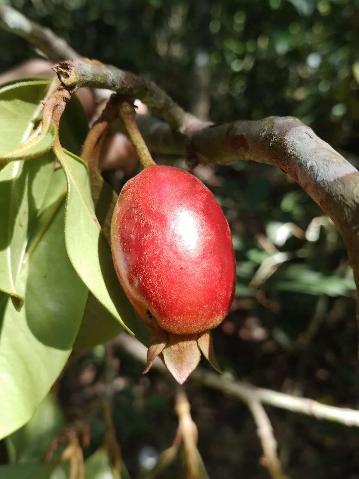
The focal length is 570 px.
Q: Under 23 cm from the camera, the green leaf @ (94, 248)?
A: yes
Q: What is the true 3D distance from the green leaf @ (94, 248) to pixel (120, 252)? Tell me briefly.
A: Around 0.6 cm.
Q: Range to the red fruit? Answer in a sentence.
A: The depth is 11.3 cm.
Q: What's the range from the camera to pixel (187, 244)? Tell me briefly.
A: Depth: 11.3 cm.
